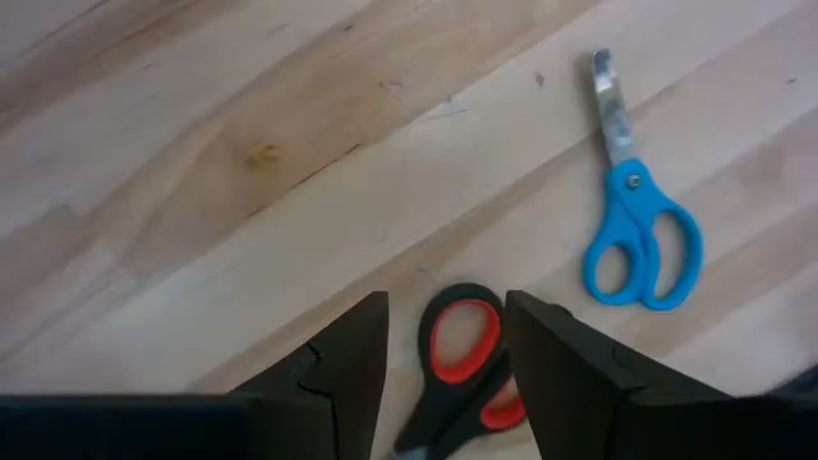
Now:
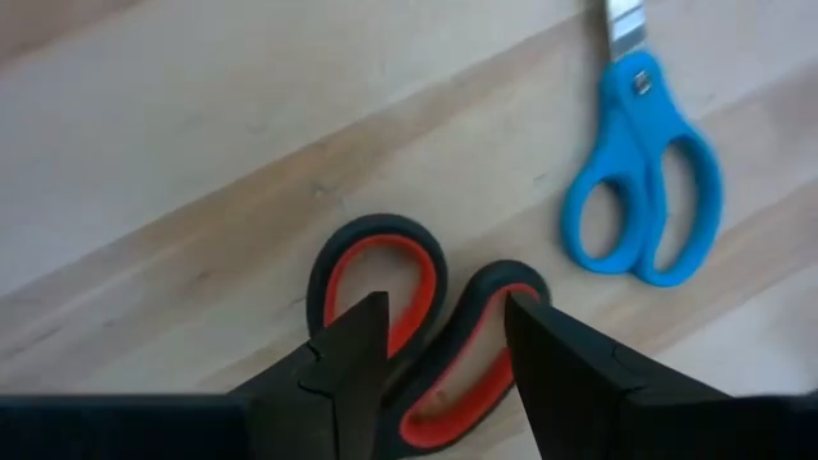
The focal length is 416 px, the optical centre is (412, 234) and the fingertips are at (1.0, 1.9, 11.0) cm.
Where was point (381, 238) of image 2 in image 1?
[462, 301]
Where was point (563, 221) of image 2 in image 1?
[583, 273]
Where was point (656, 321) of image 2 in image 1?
[659, 334]
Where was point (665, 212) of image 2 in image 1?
[659, 259]
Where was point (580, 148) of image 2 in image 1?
[594, 225]
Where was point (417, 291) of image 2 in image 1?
[485, 335]
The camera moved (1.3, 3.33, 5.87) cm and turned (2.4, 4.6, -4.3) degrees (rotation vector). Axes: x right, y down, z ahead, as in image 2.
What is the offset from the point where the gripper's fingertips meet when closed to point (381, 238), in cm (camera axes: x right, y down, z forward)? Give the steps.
In image 1: (462, 301)
Lens distortion: small
Without the rotation = (462, 301) rotated by (-2.4, -4.6, 4.3) degrees = (423, 321)
Parallax in y = 321 − 238 = 83 px
Pixels from centre = 321 − 234 = 87 px
Depth = (focal length × move down − pixels from centre × move ahead) ÷ parallax = (416 × 3.33 − 87 × 5.87) ÷ 83 = (1385.28 − 510.69) ÷ 83 = 874.59 ÷ 83 = 10.5 cm
Right of the camera = (x − centre x) × depth ÷ focal length = (381 − 412) × 10.5 ÷ 416 = -0.8 cm
Down from the camera = (y − centre y) × depth ÷ focal length = (238 − 234) × 10.5 ÷ 416 = 0.1 cm
Offset = (right, down, depth) − fingertips = (-0.8, 0.1, 10.5) − (1.0, 1.9, 11.0) = (-1.8, -1.8, -0.5) cm
If I closed now, would that point be between the fingertips? no
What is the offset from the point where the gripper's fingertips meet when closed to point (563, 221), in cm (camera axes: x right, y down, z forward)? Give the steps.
In image 1: (583, 273)
Lens distortion: small
Without the rotation = (583, 273) rotated by (-2.4, -4.6, 4.3) degrees = (542, 300)
Parallax in y = 300 − 221 = 79 px
Pixels from centre = 300 − 234 = 66 px
Depth = (focal length × move down − pixels from centre × move ahead) ÷ parallax = (416 × 3.33 − 66 × 5.87) ÷ 79 = (1385.28 − 387.42) ÷ 79 = 997.86 ÷ 79 = 12.6 cm
Right of the camera = (x − centre x) × depth ÷ focal length = (563 − 412) × 12.6 ÷ 416 = 4.6 cm
Down from the camera = (y − centre y) × depth ÷ focal length = (221 − 234) × 12.6 ÷ 416 = -0.4 cm
Offset = (right, down, depth) − fingertips = (4.6, -0.4, 12.6) − (1.0, 1.9, 11.0) = (3.6, -2.3, 1.6) cm
If I closed now, would that point be between the fingertips? no
